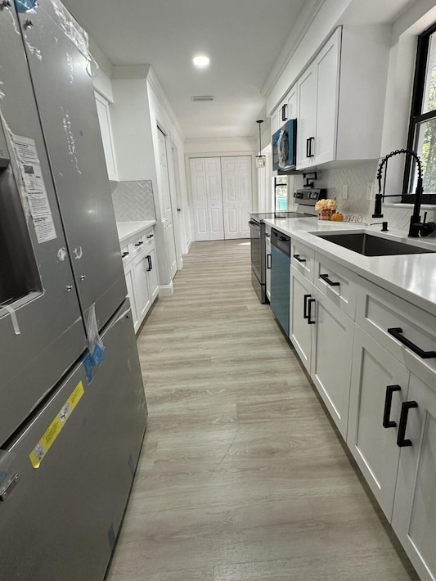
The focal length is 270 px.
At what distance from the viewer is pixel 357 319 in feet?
3.51

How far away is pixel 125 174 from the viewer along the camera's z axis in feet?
9.95

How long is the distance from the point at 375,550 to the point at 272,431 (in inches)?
23.2

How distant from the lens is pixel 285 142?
278 cm

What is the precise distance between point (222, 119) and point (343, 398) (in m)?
5.11

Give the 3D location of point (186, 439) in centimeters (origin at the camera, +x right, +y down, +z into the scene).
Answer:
(-16, 79, 153)

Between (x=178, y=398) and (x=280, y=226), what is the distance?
4.94ft

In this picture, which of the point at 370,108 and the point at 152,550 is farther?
the point at 370,108

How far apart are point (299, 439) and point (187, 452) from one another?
0.59 metres

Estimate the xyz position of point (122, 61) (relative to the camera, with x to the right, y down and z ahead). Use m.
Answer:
(-0.97, -2.35, 2.55)

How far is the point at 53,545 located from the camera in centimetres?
72

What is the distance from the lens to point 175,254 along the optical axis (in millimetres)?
4403

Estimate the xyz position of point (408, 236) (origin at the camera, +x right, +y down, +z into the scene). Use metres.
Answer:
(1.09, -0.32, 1.45)

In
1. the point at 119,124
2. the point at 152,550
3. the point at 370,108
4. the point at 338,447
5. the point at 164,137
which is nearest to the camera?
the point at 152,550

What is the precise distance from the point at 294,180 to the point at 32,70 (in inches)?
138

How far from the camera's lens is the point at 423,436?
765mm

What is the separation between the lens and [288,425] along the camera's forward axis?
1565 mm

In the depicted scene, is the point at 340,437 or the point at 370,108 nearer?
the point at 340,437

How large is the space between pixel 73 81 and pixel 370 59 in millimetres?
1950

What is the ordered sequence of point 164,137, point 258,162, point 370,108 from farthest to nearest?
point 258,162
point 164,137
point 370,108

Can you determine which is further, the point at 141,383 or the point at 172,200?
the point at 172,200

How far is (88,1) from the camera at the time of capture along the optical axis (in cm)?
175

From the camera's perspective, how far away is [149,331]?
2.67 meters
